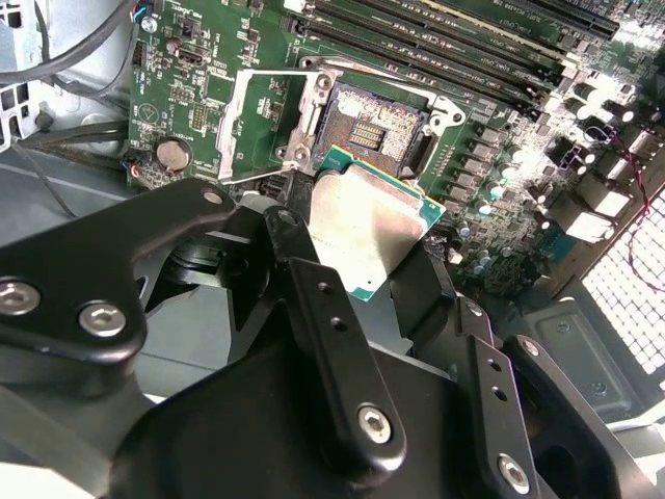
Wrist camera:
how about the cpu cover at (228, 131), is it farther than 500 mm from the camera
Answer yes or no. no
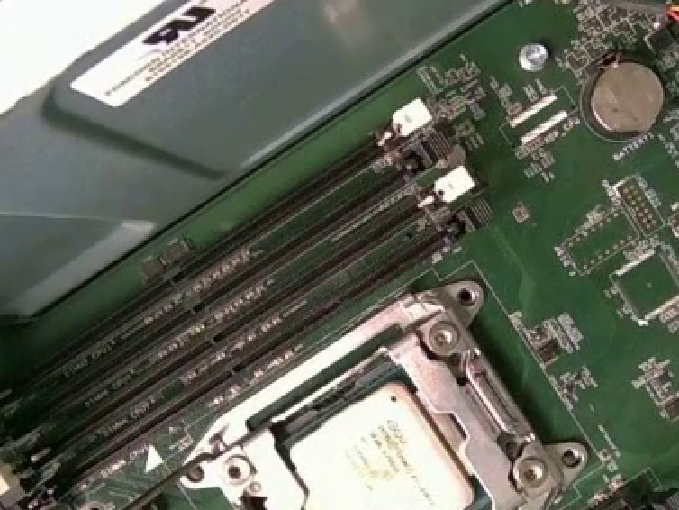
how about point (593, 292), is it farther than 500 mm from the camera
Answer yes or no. no
